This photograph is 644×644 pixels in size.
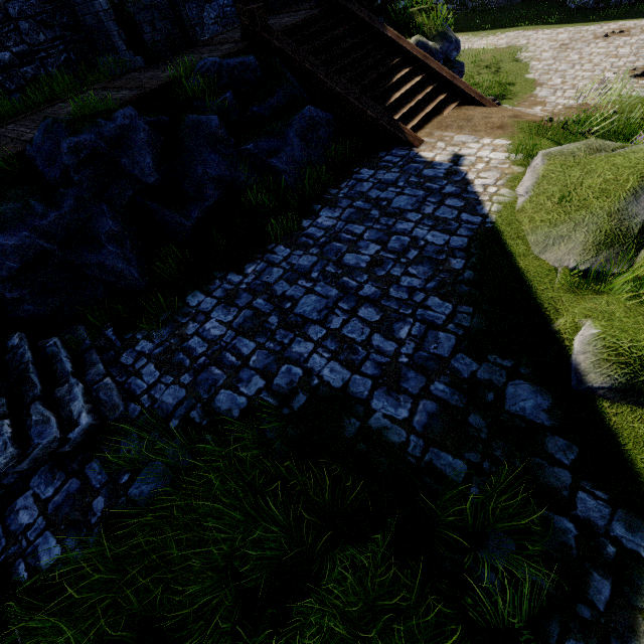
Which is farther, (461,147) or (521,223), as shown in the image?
(461,147)

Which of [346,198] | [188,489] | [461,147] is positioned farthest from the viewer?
[461,147]

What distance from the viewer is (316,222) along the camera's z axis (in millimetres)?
5859

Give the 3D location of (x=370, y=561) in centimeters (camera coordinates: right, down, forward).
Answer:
(37, 182, 244)

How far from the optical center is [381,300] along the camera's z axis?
14.4 feet

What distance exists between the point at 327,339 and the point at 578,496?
2.77m

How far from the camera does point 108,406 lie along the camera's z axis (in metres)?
3.90

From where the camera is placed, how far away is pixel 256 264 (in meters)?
5.41

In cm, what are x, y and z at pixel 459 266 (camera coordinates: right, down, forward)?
(192, -78, 450)

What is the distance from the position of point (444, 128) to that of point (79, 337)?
331 inches

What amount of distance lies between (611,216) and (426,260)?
2.25 metres

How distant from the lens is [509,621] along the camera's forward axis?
224cm

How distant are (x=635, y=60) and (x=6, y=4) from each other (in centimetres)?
2031

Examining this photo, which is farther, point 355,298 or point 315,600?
point 355,298

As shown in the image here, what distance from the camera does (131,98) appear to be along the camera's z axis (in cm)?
588

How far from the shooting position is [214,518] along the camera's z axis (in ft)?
9.75

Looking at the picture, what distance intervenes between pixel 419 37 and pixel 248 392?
10686 mm

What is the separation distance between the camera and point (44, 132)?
185 inches

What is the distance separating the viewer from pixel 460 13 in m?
22.6

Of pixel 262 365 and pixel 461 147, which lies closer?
pixel 262 365

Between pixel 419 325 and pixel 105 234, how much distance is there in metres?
4.84

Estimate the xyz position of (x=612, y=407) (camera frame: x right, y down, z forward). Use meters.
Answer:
(2.68, 0.78, 2.97)

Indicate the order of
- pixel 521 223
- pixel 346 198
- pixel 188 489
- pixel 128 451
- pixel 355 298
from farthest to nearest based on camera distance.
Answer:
pixel 346 198 → pixel 521 223 → pixel 355 298 → pixel 128 451 → pixel 188 489
